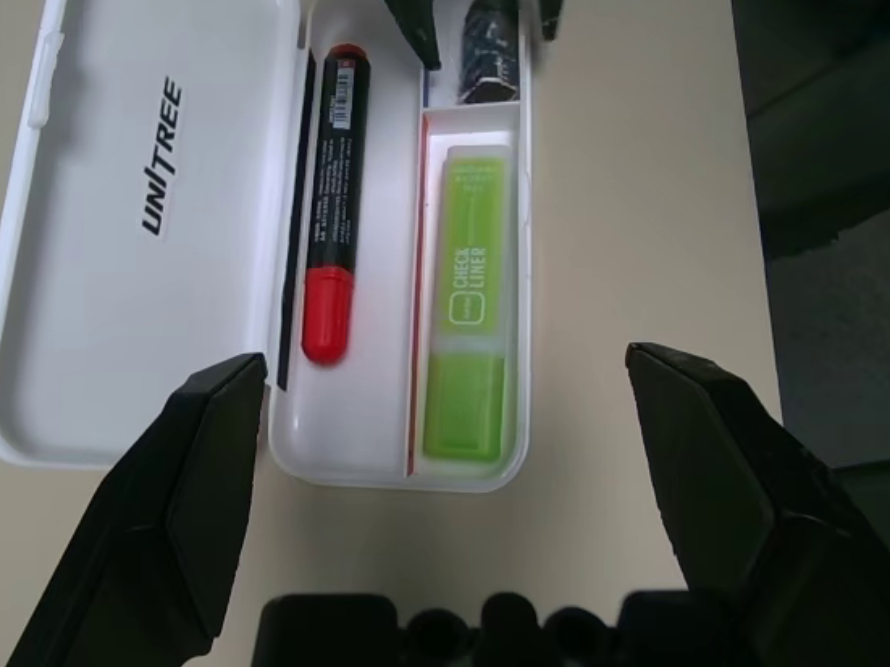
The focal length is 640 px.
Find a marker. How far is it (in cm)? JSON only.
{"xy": [336, 201], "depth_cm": 23.3}
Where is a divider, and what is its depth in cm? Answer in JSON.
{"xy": [425, 283], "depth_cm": 23.2}
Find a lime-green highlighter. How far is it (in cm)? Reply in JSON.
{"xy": [467, 297], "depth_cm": 22.3}
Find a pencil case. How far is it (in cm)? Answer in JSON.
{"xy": [378, 428], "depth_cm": 22.2}
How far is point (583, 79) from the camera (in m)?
0.241
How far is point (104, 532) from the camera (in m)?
0.077
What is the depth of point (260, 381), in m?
0.125
